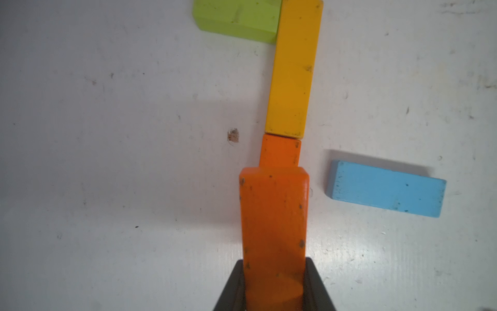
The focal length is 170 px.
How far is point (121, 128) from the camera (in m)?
0.139
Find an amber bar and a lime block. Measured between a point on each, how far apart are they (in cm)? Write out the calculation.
Amber bar: pixel (293, 67), depth ≈ 12.2 cm
Lime block: pixel (236, 20), depth ≈ 12.2 cm
Difference in the image plane ≈ 5.0 cm
Depth difference = 12.2 − 12.2 = 0.0 cm
Straight-line distance = √(difference in the image plane² + depth difference²) = √(5.0² + 0.0²) = 5.0 cm
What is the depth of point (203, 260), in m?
0.145
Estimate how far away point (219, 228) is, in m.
0.144
